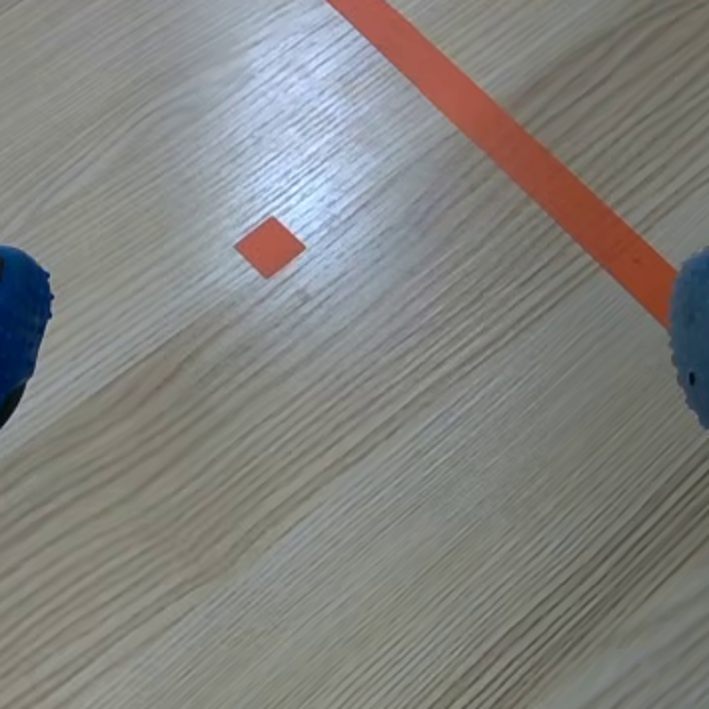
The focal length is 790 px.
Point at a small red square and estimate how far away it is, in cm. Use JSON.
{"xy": [272, 244], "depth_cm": 30.6}
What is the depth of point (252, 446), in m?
0.277
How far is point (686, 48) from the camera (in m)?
0.329
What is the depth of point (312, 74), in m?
0.336
